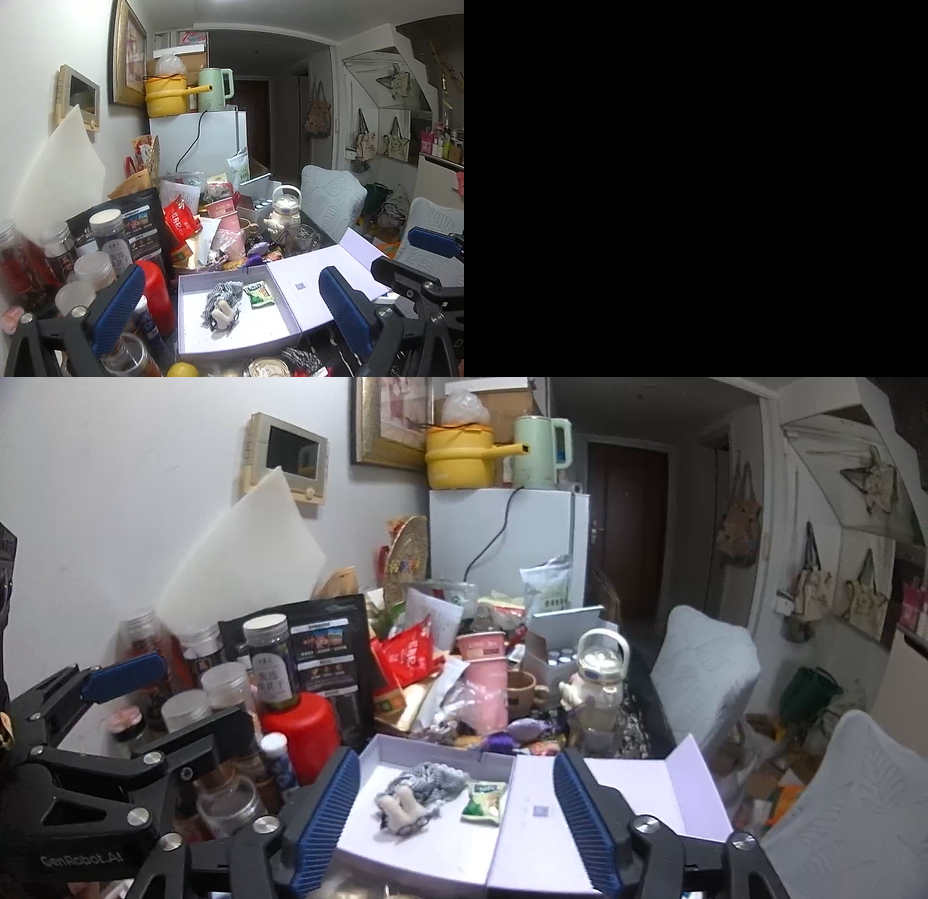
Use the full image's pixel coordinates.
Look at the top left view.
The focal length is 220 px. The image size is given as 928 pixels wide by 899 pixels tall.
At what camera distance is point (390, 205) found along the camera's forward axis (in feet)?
5.609

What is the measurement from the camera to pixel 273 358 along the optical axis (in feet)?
0.960

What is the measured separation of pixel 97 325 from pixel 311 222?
867 mm

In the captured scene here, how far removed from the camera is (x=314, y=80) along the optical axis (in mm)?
2208

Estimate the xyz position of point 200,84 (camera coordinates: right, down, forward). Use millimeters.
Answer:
(-166, -564, 1053)

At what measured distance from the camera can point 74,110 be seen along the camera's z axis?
0.395m

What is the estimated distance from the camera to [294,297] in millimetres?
386

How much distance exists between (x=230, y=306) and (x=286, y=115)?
3.534m

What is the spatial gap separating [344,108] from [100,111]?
204.3 centimetres

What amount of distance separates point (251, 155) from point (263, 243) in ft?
11.936

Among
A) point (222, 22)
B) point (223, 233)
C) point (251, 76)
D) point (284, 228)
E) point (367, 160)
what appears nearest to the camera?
point (223, 233)

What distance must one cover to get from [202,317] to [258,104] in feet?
12.951

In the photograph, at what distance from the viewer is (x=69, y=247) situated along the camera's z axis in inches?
9.76

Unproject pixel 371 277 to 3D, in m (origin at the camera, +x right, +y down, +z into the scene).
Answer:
(0.325, 0.199, 0.387)

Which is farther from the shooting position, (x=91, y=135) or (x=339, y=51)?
(x=339, y=51)

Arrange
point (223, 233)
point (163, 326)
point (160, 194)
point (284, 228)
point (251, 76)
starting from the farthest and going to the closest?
point (251, 76) → point (160, 194) → point (284, 228) → point (223, 233) → point (163, 326)

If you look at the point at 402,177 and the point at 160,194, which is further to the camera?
the point at 402,177

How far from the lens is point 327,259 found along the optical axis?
48.4cm

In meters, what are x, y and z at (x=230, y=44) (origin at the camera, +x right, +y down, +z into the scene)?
(-0.015, -1.573, 1.968)

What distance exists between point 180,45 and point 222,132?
636 millimetres

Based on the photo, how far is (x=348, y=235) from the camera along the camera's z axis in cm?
52.0

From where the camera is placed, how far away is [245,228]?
671mm

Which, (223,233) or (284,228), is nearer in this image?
(223,233)
